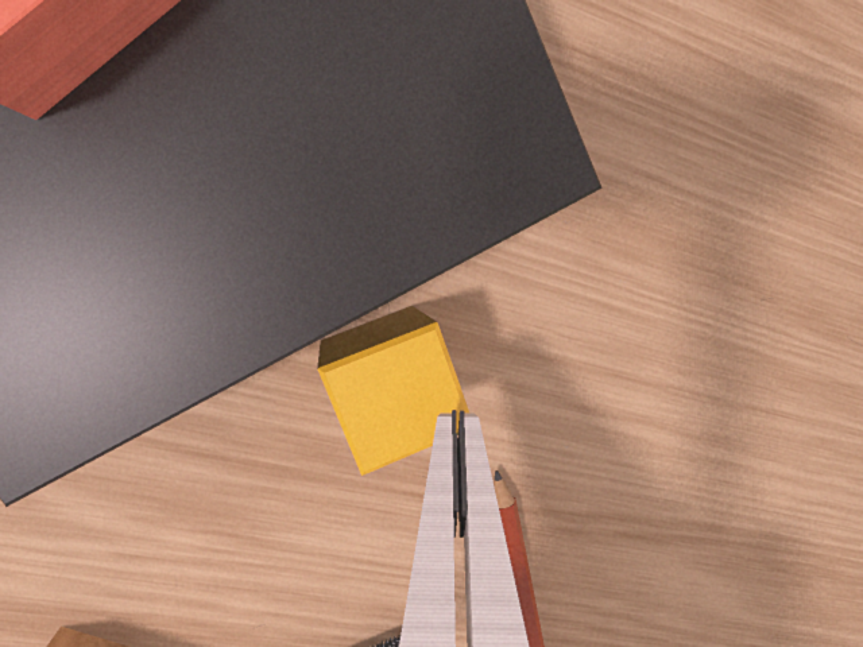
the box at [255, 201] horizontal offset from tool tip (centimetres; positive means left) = +4
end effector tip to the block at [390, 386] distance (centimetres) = 2
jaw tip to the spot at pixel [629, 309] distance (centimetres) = 9
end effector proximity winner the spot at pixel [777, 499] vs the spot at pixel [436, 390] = spot at pixel [436, 390]
